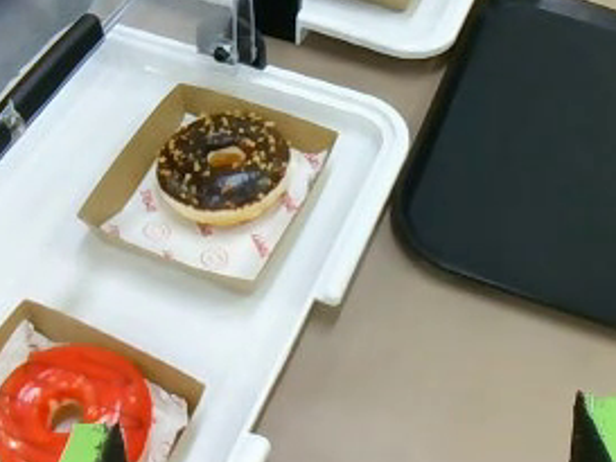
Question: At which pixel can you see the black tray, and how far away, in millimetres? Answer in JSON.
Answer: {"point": [581, 156], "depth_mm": 612}

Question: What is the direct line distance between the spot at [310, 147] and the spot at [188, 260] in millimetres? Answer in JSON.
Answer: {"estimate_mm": 125}

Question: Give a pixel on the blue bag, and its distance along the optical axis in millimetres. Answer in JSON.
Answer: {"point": null, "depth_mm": null}

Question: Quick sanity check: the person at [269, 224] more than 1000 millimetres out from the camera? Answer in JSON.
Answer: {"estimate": null}

